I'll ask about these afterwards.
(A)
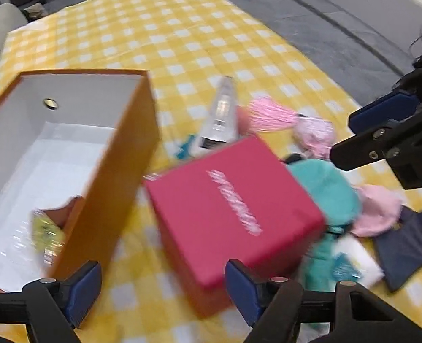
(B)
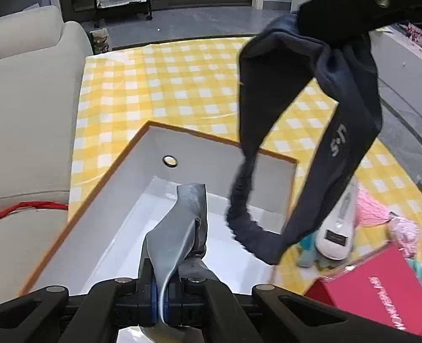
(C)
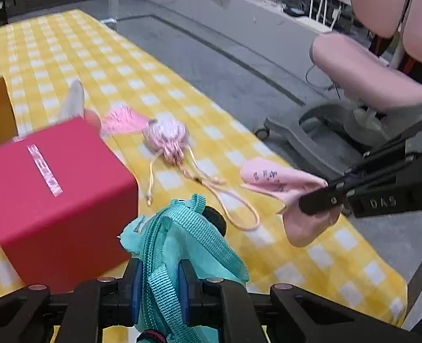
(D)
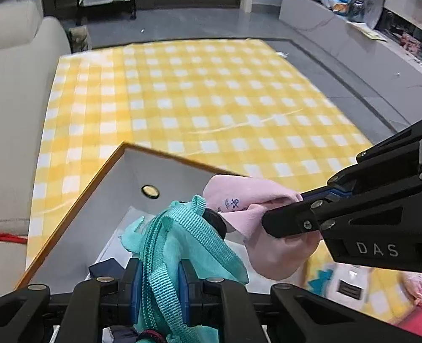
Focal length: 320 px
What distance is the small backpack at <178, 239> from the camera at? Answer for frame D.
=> Approx. 14.8cm
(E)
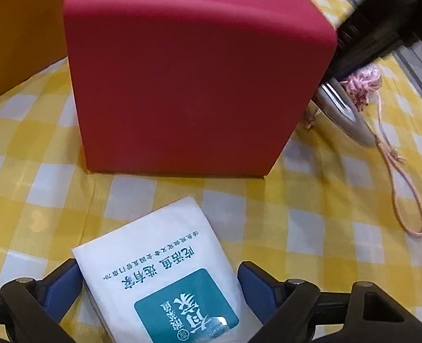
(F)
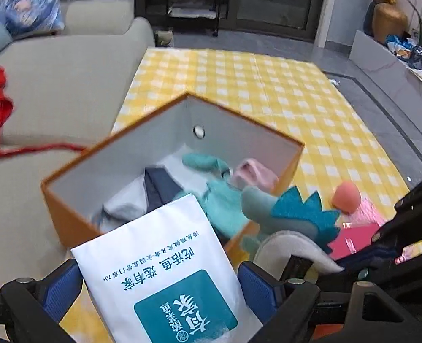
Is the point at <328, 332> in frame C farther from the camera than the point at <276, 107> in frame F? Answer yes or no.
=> No
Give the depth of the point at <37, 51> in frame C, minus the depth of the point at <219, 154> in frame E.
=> 46.1cm
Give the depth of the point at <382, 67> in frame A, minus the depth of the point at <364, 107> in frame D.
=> -30.3cm
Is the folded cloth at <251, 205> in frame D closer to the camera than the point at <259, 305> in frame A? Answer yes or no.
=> No
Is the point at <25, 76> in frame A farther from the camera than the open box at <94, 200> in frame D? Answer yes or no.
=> Yes
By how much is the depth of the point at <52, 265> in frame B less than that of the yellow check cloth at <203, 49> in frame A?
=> 31.9cm
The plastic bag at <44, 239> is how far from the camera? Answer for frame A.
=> Approx. 33.8cm
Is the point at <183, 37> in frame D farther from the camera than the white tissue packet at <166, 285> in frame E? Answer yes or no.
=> Yes
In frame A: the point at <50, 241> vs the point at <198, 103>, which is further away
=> The point at <198, 103>
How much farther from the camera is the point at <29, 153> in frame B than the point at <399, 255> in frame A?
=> 20.8cm
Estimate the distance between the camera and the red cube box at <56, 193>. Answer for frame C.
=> Approx. 22.0cm
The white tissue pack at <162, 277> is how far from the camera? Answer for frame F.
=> Approx. 13.4cm
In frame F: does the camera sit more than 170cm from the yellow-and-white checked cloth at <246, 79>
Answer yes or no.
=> No
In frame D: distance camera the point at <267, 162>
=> Approx. 51.6cm
